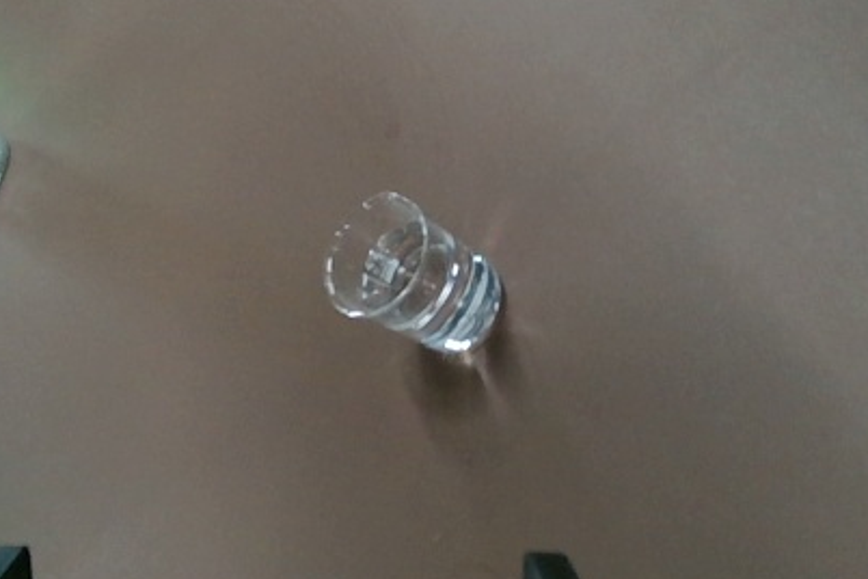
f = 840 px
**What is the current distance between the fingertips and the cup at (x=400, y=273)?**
About 18.7 cm.

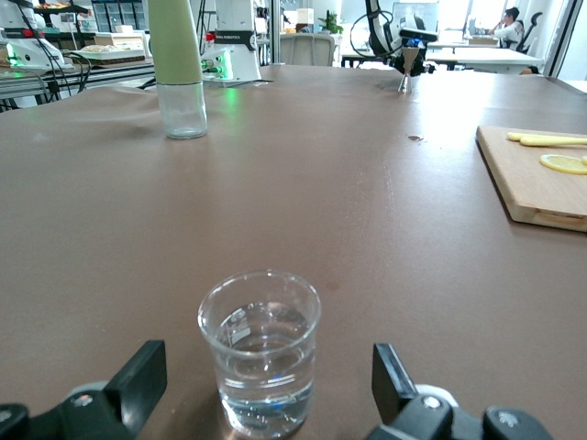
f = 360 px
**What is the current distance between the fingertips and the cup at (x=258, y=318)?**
About 3.1 cm.

